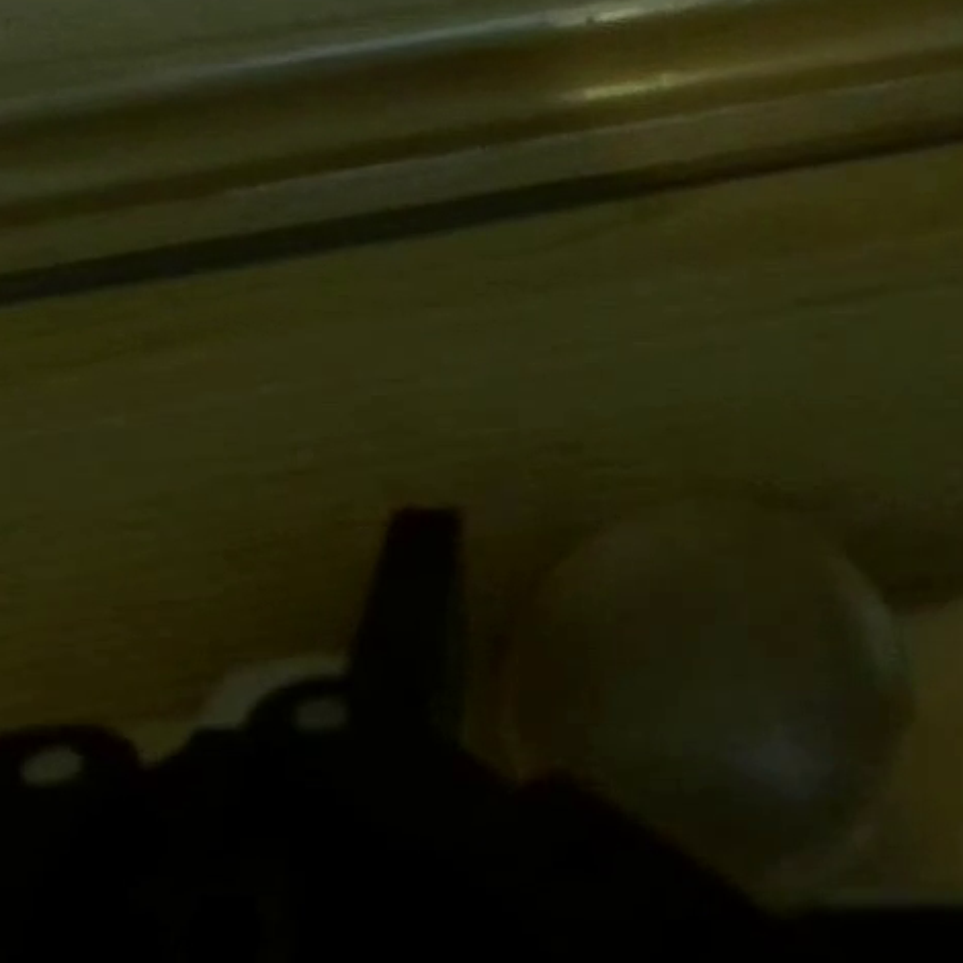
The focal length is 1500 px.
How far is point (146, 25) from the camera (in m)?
0.208
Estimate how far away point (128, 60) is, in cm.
20.2
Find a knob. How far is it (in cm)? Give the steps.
Position in the image: (709, 675)
Edge pixels: (540, 577), (891, 768)
Size in pixels = sqrt((891 - 540)^2 + (768 - 577)^2) = 400 px
Real size ≈ 4.3 cm
Distance = focal length * real size / size in pixels = 1500 * 4.3 / 400 = 16.1 cm
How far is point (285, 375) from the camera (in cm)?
19.5
